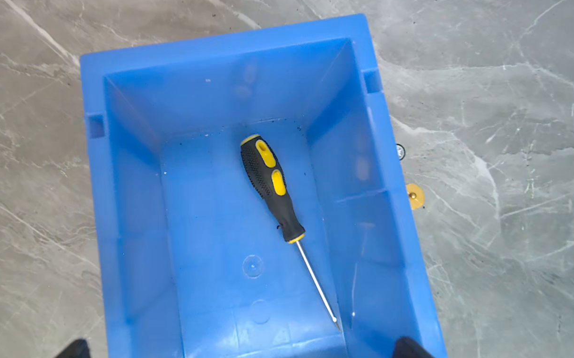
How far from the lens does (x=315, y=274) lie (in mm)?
267

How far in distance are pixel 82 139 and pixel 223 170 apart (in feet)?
0.401

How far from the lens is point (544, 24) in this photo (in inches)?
13.43

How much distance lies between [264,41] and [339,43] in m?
0.043

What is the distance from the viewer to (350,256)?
9.07 inches

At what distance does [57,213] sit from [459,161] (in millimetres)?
348

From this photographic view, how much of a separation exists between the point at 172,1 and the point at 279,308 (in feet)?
0.886

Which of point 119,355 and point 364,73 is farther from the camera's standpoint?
point 364,73

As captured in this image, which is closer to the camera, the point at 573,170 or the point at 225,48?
the point at 225,48

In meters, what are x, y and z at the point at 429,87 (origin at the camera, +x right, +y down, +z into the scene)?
(0.128, -0.079, 0.312)

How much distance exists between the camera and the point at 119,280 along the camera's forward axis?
0.144m

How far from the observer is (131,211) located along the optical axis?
0.551ft

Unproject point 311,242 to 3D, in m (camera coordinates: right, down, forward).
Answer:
(0.018, 0.050, 0.270)

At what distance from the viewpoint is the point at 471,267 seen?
11.54 inches

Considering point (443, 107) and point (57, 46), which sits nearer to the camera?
point (57, 46)

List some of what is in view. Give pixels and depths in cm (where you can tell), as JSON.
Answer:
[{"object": "bin", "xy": [135, 201]}, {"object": "screwdriver", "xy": [270, 179], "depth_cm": 24.8}]

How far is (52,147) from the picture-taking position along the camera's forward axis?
9.61 inches

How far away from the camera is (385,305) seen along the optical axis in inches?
7.58
